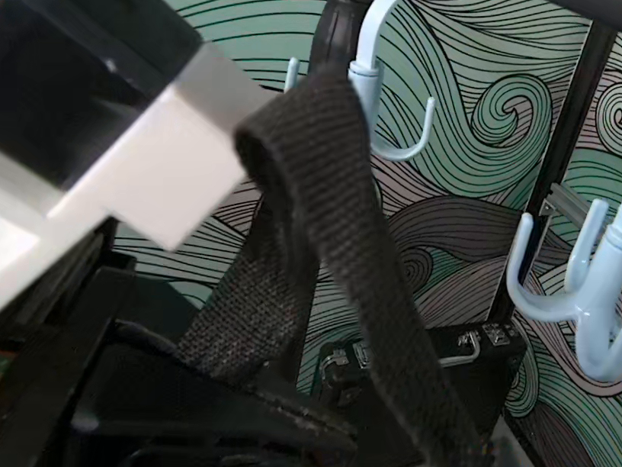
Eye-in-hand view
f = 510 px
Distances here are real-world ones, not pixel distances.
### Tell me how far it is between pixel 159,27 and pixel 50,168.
3.1 centimetres.

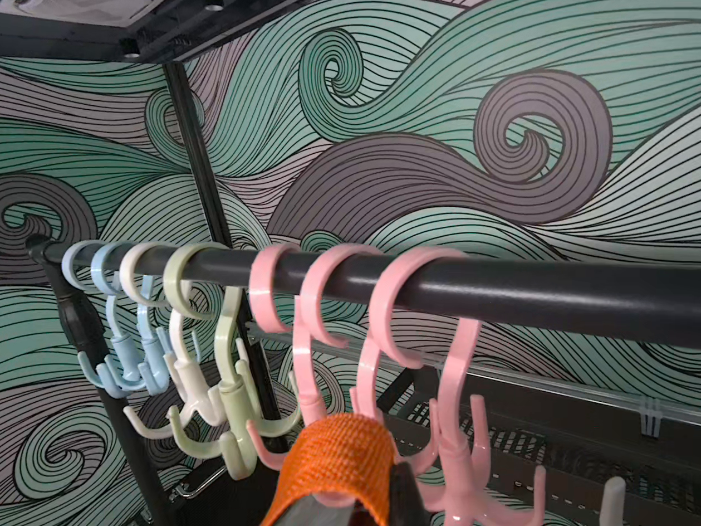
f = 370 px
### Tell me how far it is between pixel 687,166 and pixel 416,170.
32.3 centimetres.

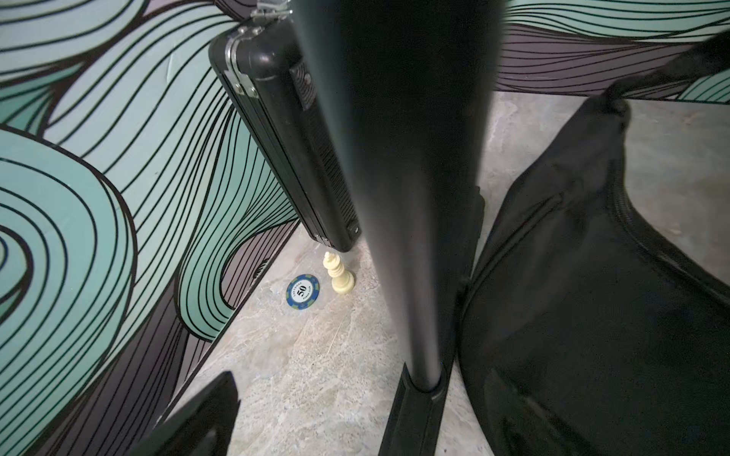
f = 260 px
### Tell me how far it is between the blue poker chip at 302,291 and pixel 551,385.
24.4 centimetres.

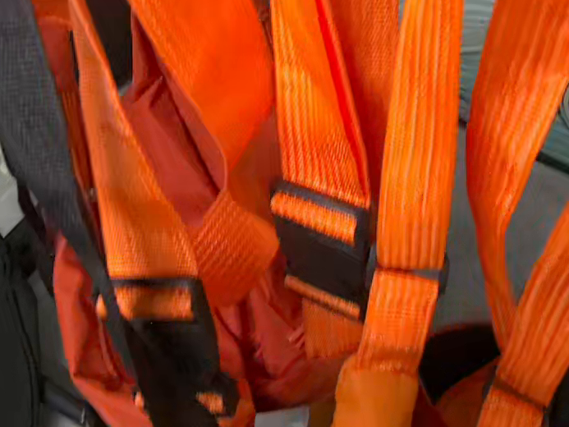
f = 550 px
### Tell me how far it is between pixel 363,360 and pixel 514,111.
11.2 centimetres.

